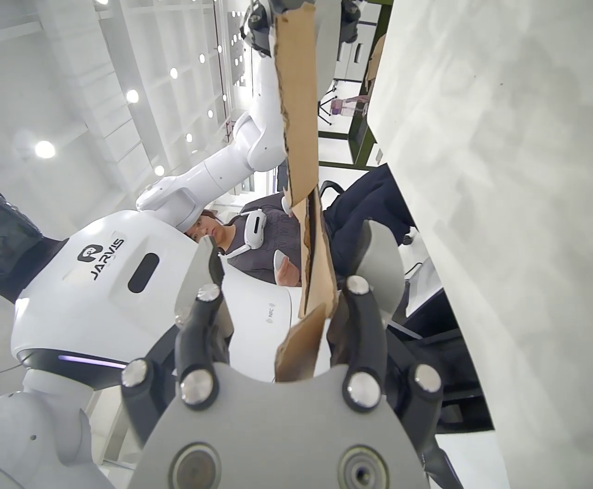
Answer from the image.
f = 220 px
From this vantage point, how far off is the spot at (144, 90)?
Around 421.6 cm.
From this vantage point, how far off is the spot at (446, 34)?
Around 24.3 cm.
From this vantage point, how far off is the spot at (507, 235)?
Around 16.5 cm.
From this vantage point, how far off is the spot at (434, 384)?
Around 6.4 cm.
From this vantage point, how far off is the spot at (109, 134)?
Around 399.1 cm.
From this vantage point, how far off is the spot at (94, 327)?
Around 27.8 cm.
